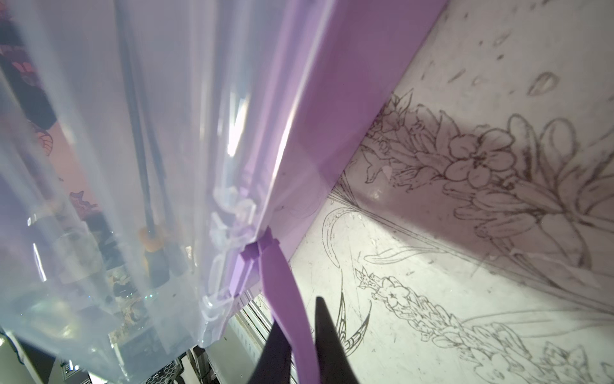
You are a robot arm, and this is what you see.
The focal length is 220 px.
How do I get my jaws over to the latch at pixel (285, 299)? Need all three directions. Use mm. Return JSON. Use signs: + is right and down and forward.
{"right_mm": -6, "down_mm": -23, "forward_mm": -12}
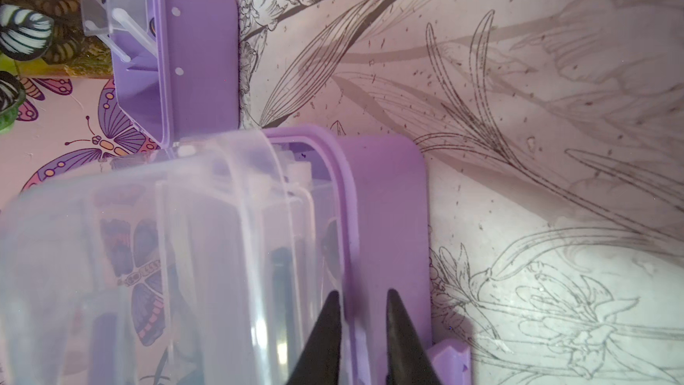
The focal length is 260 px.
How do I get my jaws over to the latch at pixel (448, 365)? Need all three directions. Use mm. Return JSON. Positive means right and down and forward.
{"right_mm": 45, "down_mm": 64, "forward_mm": 15}
